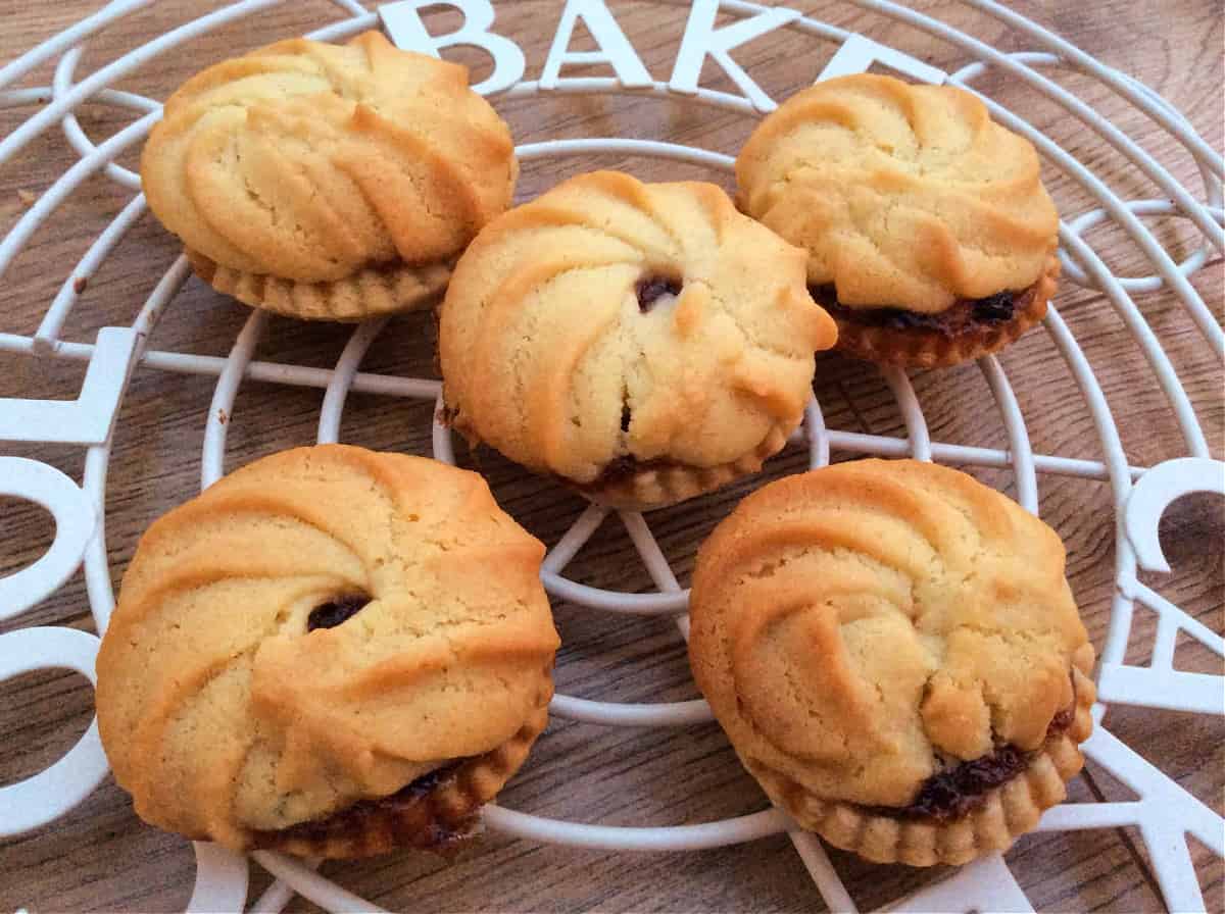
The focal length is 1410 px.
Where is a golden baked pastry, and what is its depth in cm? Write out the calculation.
Position in the image: (329, 657)
Endpoints: (100, 730), (538, 584)
Size in pixels = √((538 − 100)² + (730 − 584)²) = 462 px
Real size ≈ 6.7 cm
Distance from the camera = focal length × real size ÷ size in pixels = 1410 × 6.7 ÷ 462 = 20.4 cm
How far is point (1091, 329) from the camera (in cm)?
28.2
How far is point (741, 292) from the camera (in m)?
0.23
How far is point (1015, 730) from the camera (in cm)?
20.7
